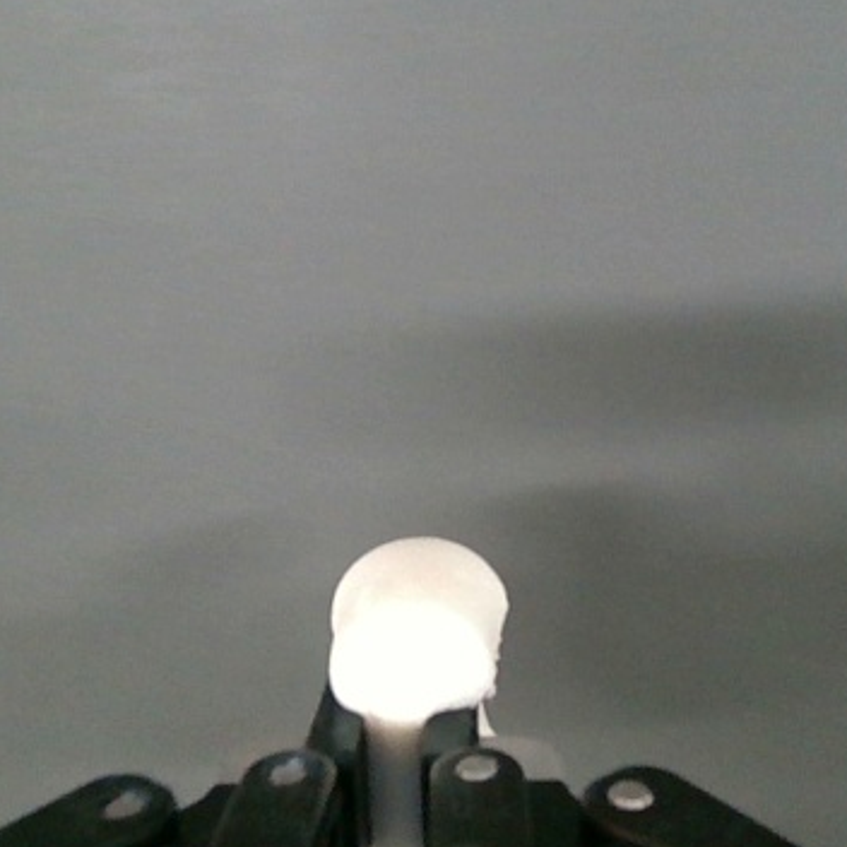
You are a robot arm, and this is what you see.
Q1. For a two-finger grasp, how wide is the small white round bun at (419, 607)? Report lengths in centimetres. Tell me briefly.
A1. To fit around the small white round bun at (419, 607), the fingers should spread 2.6 centimetres.

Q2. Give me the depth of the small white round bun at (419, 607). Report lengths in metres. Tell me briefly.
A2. The small white round bun at (419, 607) sits 0.138 metres from the camera.

